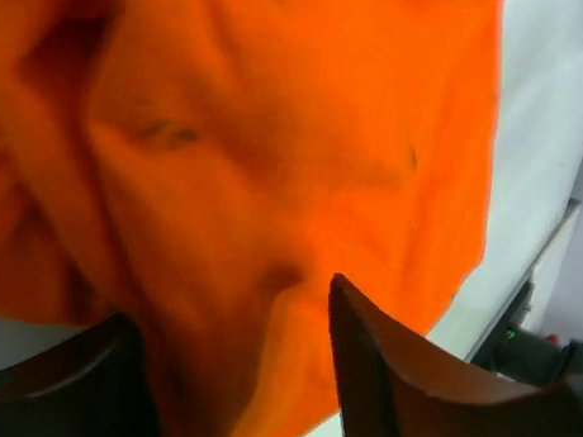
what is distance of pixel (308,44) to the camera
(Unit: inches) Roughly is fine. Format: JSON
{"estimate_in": 5}
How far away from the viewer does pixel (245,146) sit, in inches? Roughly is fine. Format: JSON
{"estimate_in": 5}
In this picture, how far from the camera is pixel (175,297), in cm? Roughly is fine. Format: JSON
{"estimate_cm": 11}
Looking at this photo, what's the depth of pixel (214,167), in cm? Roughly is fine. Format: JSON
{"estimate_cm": 11}
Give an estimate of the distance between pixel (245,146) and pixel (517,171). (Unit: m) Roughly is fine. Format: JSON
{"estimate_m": 0.38}
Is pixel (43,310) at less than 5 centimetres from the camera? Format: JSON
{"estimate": false}
